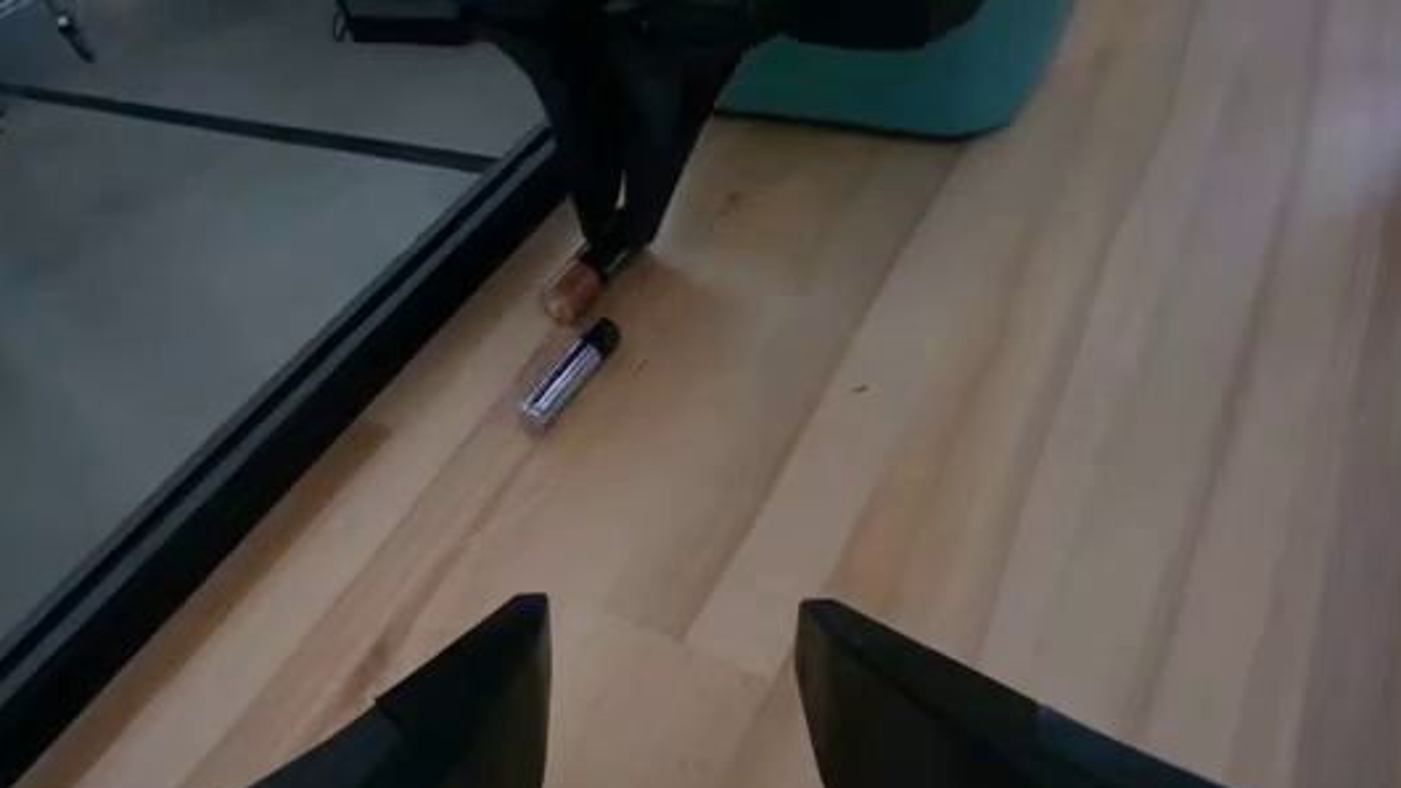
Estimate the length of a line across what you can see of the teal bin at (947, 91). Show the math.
Physical size ≈ 11.2 cm
Opposite edges: (734, 113), (1054, 54)
Size in the image = sqrt((1054 - 734)^2 + (113 - 54)^2) = 325 px
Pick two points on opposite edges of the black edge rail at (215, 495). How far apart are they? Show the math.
Physical size ≈ 2.6 cm
Opposite edges: (185, 464), (250, 531)
Size in the image = sqrt((250 - 185)^2 + (531 - 464)^2) = 93 px
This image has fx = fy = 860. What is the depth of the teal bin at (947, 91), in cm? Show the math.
Distance = focal length * physical size / size in the image = 860 * 11.2 / 325 = 29.6 cm
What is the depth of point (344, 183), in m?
2.116
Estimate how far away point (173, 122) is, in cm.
257.8
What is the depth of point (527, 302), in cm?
29.4
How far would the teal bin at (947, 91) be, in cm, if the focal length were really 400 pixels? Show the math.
Distance = focal length * physical size / size in the image = 400 * 11.2 / 325 = 13.8 cm
